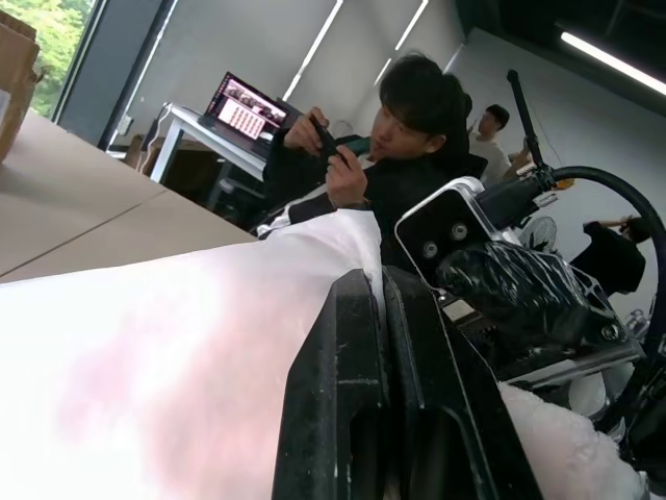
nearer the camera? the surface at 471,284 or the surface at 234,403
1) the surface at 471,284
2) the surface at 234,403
2
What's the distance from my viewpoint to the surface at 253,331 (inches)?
4 in
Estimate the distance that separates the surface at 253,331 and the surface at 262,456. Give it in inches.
1 in
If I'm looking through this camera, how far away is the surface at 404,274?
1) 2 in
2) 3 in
2
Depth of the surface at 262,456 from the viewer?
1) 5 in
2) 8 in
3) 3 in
3
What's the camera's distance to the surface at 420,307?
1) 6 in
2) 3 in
2
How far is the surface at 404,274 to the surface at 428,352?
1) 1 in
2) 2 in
1
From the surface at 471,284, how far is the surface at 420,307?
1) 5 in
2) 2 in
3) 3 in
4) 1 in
3
